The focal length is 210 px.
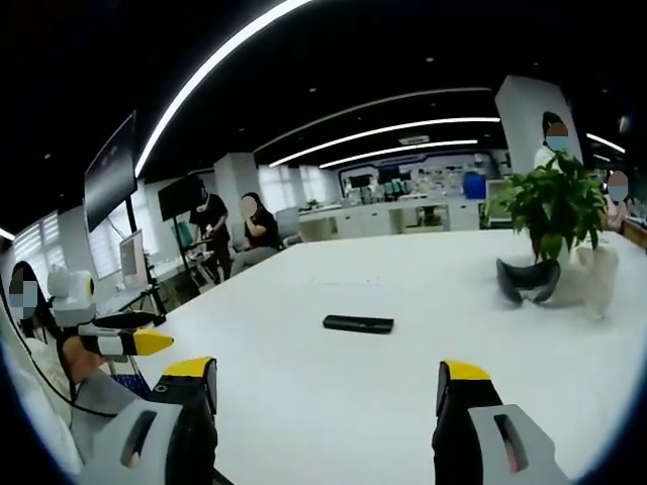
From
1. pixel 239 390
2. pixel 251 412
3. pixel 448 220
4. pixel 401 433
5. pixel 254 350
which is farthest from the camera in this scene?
pixel 448 220

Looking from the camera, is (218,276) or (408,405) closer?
(408,405)

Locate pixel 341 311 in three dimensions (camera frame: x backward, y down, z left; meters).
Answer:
(-0.493, 0.121, -0.039)

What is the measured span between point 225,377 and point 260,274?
0.620m

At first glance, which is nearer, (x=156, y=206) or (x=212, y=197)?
(x=212, y=197)

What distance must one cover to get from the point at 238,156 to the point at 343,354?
418.0cm

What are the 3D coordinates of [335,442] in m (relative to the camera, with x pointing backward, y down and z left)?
(-0.189, 0.221, -0.013)

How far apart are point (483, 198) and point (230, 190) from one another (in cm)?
401.2

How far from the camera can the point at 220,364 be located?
36.7cm

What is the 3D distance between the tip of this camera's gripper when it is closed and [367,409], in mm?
182

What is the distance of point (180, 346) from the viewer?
444mm

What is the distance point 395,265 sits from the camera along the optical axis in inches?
27.14

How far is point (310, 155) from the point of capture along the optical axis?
4708mm

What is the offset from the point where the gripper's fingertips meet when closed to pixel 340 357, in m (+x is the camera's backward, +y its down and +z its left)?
(-0.219, 0.114, -0.016)

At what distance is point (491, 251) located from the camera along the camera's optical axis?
0.599m

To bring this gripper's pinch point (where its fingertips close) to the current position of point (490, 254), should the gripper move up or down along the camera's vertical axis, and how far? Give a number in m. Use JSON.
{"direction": "up", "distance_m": 0.078}

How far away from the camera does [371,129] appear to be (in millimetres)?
3623

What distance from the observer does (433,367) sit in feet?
0.879

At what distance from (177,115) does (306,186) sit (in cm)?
347.8

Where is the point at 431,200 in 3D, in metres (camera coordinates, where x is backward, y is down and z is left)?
(-2.282, -0.726, -1.286)

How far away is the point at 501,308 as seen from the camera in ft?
1.079

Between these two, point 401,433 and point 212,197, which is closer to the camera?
point 401,433

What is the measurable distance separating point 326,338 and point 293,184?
4.894 m

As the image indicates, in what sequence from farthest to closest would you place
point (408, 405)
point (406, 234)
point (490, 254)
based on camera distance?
point (406, 234)
point (490, 254)
point (408, 405)

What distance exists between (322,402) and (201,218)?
8.307ft

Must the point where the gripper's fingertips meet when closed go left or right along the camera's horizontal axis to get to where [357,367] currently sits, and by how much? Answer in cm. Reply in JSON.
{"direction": "right", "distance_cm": 4.1}

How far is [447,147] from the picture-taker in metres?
3.869
